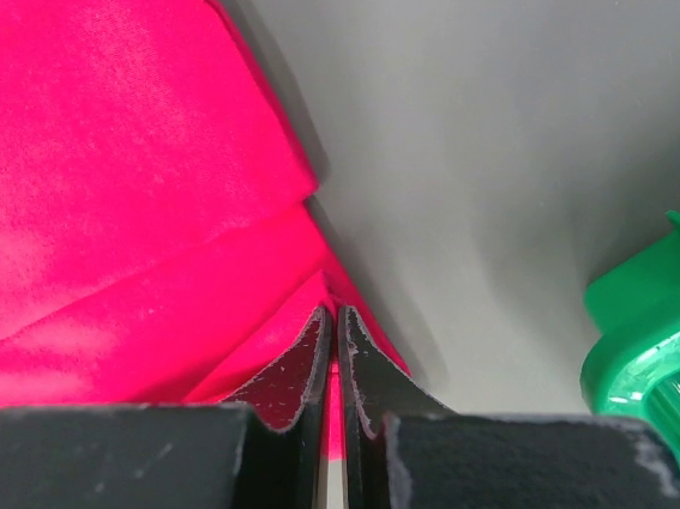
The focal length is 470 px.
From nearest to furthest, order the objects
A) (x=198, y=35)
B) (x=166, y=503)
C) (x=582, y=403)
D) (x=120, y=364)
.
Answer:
(x=166, y=503)
(x=198, y=35)
(x=582, y=403)
(x=120, y=364)

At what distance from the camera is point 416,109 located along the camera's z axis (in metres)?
0.15

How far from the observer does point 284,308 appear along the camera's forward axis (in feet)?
0.59

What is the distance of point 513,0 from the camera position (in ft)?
0.45

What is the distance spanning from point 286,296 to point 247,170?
0.05 meters

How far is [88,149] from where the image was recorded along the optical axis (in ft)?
0.56

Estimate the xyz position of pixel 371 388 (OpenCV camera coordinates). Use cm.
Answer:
(0.6, 2.4, 8.4)

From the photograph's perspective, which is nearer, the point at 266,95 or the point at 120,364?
the point at 266,95

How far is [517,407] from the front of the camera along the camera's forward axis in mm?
182

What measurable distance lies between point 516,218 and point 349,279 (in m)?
0.06

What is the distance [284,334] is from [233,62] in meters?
0.10

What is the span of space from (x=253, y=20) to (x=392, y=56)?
0.151 ft

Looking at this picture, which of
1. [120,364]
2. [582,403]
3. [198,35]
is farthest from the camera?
[120,364]

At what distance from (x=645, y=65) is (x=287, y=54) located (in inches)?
4.31

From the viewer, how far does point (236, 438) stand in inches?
1.28

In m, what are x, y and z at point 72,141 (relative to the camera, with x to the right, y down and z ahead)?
(-0.097, -0.041, 0.170)

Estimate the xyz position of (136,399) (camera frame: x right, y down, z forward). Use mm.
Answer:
(-90, 64, 207)

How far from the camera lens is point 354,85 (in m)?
0.15

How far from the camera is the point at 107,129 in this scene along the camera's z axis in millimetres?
167

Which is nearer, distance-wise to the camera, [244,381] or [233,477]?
[233,477]

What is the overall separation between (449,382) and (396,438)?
0.16 meters

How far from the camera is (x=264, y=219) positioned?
0.554 feet

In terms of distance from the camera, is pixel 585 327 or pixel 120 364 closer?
pixel 585 327
